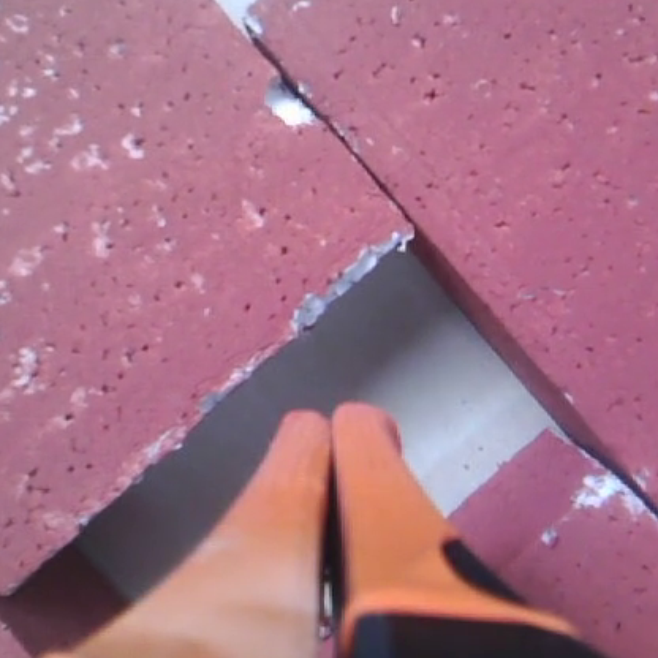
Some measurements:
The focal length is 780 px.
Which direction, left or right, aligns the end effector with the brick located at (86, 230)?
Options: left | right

left

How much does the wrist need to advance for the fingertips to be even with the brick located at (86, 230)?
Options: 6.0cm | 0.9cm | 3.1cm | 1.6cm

6.0cm

